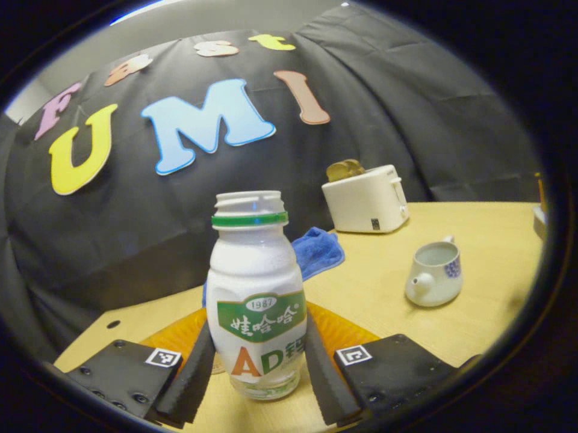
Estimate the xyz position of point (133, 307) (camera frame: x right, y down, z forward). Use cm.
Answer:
(-50.3, 35.0, 41.4)

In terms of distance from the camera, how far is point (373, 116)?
0.70 meters

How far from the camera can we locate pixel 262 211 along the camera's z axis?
9.5cm

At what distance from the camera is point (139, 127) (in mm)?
399

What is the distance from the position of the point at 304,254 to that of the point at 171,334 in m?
0.37

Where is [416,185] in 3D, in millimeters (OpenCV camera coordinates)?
(626, -169, 768)

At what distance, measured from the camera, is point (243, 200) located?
93 millimetres

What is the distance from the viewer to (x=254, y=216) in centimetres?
9.1

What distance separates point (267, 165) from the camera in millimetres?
556

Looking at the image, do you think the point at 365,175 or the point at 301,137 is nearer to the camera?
the point at 365,175

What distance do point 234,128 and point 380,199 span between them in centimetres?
46.5

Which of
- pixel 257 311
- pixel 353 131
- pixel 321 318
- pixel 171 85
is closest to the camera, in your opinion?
pixel 257 311

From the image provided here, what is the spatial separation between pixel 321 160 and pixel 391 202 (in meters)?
0.29

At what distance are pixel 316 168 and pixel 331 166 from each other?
2.75 inches

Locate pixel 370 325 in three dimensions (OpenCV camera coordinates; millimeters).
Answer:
(111, 152, 191)

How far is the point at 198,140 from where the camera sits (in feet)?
1.55

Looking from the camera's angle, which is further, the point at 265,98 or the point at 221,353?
the point at 265,98

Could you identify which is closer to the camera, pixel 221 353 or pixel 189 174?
pixel 221 353

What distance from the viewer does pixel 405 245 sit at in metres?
0.37

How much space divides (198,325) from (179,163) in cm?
51.0

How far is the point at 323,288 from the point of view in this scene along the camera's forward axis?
13.09 inches

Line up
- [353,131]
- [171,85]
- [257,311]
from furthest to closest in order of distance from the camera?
1. [353,131]
2. [171,85]
3. [257,311]

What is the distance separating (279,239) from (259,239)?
0.47 inches
